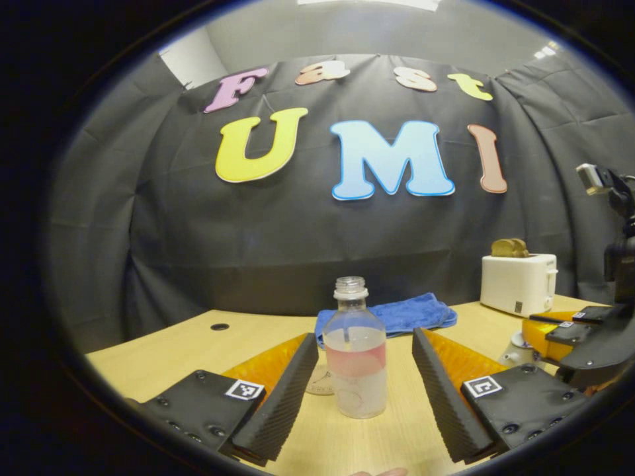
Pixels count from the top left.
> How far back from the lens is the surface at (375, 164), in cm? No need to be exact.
about 60 cm
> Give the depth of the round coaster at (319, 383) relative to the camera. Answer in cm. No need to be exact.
about 28 cm
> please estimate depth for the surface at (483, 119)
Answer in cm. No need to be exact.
about 56 cm
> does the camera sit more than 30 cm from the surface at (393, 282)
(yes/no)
yes
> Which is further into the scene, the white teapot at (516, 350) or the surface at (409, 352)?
the surface at (409, 352)
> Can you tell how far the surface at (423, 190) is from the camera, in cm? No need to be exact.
about 58 cm
